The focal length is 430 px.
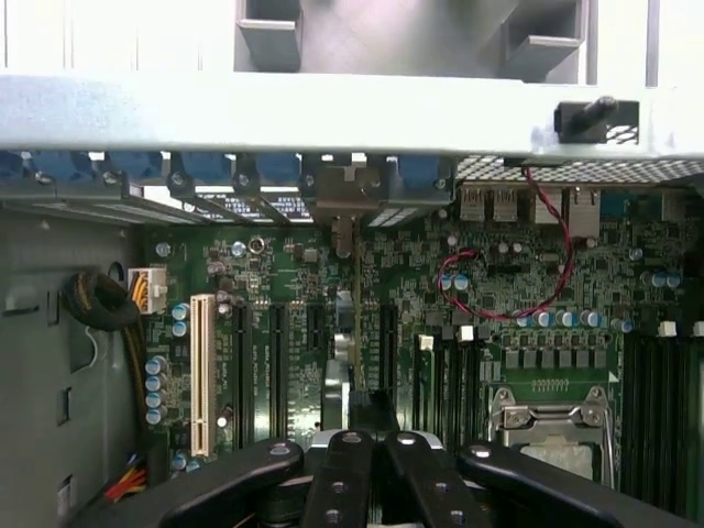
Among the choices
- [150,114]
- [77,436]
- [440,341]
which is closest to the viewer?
[150,114]

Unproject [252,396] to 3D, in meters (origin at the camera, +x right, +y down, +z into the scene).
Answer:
(-0.055, 0.072, 0.243)

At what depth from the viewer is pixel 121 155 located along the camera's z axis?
11.9 centimetres

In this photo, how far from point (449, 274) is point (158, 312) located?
163 millimetres

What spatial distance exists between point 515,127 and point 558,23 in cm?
19.5

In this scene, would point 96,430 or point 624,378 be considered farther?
point 624,378

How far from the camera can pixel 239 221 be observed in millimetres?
230

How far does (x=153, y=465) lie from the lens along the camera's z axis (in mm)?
223

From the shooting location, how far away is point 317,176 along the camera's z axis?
0.431 feet

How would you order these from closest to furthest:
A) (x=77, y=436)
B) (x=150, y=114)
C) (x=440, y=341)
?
1. (x=150, y=114)
2. (x=77, y=436)
3. (x=440, y=341)

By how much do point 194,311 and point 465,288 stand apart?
0.493 ft

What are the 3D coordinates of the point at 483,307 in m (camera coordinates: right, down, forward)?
(0.076, 0.022, 0.248)

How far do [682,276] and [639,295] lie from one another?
0.093 ft

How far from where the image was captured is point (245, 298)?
0.796 feet

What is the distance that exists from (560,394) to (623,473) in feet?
0.203

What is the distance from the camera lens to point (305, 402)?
245mm

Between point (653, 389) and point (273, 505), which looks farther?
point (653, 389)

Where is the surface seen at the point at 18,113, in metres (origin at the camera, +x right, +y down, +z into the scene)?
(-0.070, -0.033, 0.090)

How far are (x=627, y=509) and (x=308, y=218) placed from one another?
182mm

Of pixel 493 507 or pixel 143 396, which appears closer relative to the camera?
pixel 493 507

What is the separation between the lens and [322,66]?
258 millimetres

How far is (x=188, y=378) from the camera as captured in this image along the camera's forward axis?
241mm

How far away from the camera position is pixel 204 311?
23.0cm
